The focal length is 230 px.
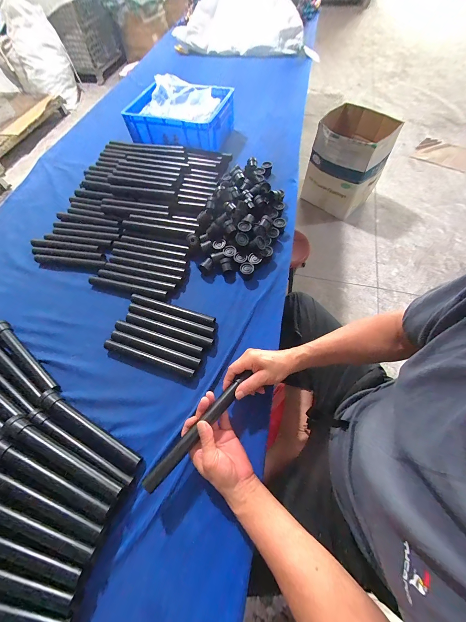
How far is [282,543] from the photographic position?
31.5 cm

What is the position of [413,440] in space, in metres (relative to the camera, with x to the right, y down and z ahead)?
(0.196, 0.140, 0.249)

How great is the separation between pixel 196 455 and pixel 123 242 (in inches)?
22.19

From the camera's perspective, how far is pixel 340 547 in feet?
1.359

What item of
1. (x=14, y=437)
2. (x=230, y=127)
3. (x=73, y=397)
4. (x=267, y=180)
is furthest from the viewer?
(x=230, y=127)

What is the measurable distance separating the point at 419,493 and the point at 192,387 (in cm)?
36.8

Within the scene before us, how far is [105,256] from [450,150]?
8.476 ft

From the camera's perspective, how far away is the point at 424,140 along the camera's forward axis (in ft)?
6.095

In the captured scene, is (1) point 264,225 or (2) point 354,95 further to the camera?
(2) point 354,95

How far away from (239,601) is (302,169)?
188.6 centimetres

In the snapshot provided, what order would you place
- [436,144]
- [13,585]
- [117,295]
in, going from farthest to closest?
1. [436,144]
2. [117,295]
3. [13,585]

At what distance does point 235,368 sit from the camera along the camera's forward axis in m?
0.427

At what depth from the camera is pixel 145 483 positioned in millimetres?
355

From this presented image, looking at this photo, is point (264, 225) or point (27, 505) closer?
point (27, 505)

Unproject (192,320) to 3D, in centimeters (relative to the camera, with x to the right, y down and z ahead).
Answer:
(-9.3, 2.2, 53.1)

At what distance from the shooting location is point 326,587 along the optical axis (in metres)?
0.281

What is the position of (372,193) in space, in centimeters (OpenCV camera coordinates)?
(88.4, -74.6, 146.0)

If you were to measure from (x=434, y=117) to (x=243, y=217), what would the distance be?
2352 mm

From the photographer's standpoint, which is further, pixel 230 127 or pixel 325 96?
pixel 325 96

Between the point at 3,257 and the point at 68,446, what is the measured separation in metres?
0.587

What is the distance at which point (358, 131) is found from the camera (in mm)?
1183

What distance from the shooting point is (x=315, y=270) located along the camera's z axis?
1.358 meters

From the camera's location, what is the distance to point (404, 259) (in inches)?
53.93
